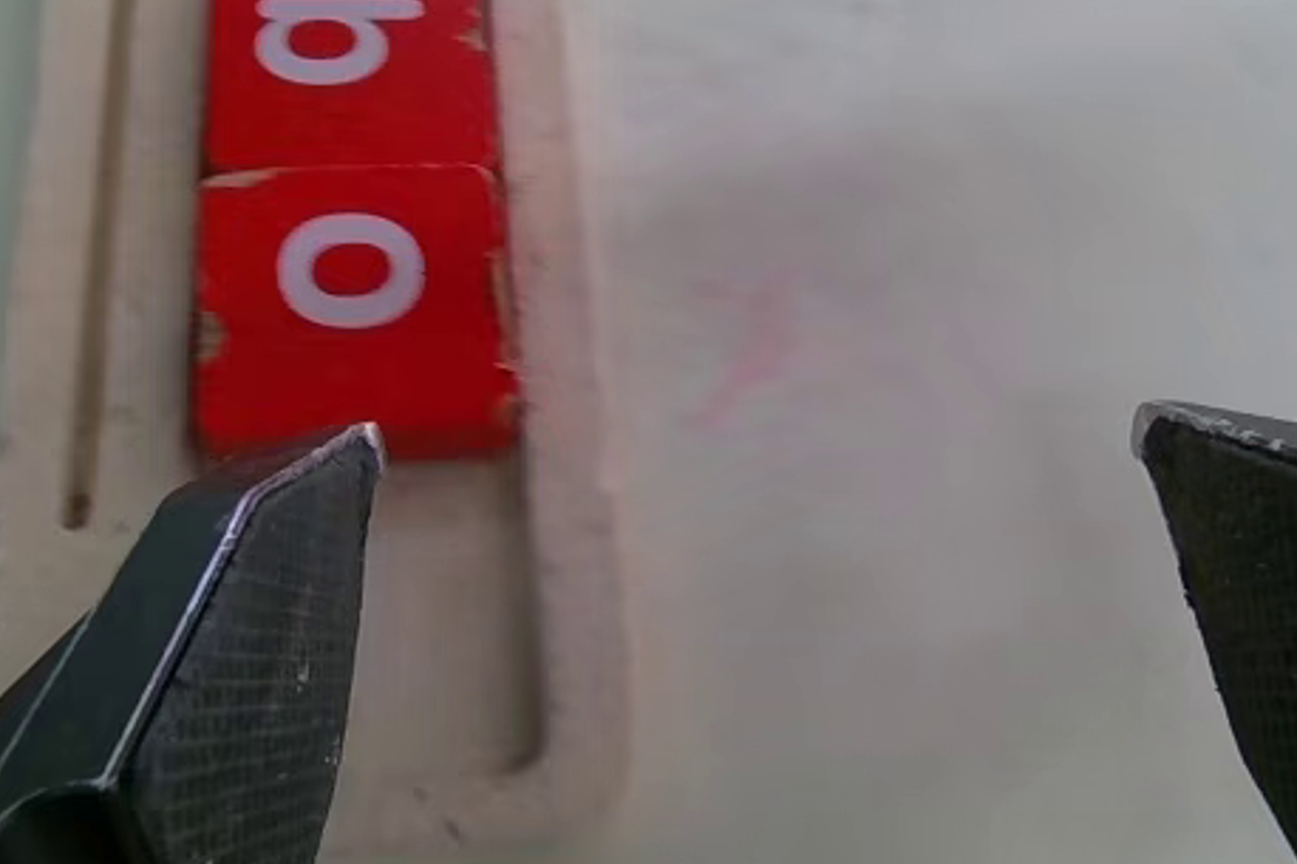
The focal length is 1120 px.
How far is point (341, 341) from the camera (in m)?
0.11
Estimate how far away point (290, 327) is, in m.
0.11
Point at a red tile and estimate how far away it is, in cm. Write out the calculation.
Location: (346, 281)
Opposite edges: (202, 311), (499, 311)
Span in pixels = 499 - 202 = 297 px
Actual span ≈ 3.0 cm
Depth = focal length × actual span / span in pixels = 1120 × 3.0 / 297 = 11.3 cm
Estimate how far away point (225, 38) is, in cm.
12.6
